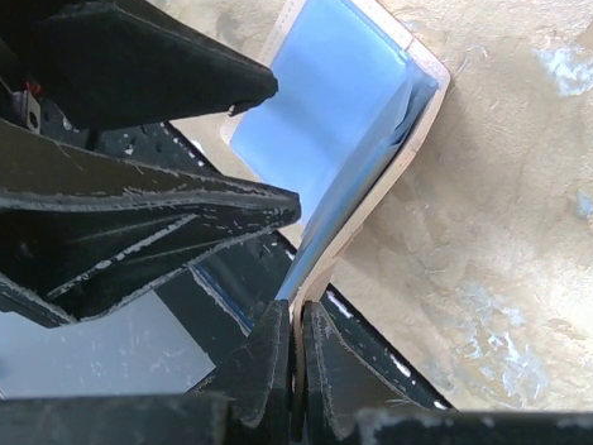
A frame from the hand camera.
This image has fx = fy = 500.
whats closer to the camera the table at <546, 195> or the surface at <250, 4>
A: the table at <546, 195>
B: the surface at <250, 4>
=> A
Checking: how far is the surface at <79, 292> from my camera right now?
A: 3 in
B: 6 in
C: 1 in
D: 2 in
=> B
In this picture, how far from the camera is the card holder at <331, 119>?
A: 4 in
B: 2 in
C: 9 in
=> C
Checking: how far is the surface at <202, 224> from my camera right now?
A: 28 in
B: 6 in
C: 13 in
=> B
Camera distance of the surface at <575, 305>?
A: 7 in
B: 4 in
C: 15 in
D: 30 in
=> A
